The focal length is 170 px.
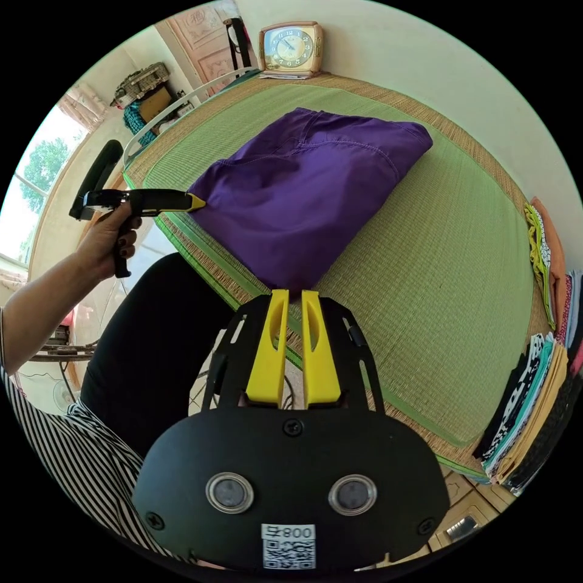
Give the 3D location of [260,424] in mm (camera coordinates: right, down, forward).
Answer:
(-11, 41, 44)

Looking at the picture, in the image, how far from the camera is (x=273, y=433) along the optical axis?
42 mm

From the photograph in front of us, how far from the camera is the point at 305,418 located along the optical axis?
0.154ft

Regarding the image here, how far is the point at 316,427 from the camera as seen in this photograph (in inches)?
1.74

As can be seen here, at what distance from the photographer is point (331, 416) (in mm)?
47

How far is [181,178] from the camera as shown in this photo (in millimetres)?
317

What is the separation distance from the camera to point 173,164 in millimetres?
342

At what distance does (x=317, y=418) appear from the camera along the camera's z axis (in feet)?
0.154

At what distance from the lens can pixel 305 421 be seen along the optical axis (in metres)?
0.046

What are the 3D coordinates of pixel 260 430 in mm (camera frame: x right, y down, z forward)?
(-11, 42, 43)

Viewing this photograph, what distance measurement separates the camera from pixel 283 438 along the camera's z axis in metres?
0.041
